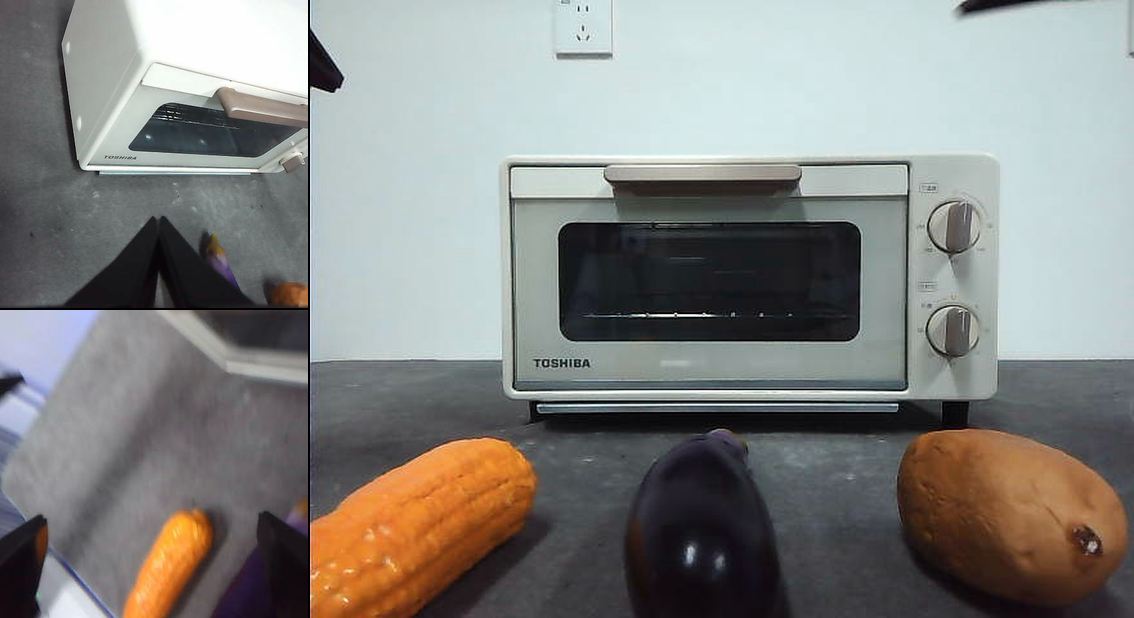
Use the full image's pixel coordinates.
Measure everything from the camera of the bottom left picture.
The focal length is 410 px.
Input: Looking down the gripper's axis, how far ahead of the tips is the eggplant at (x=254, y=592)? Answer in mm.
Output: 153 mm
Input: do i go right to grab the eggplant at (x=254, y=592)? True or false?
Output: True
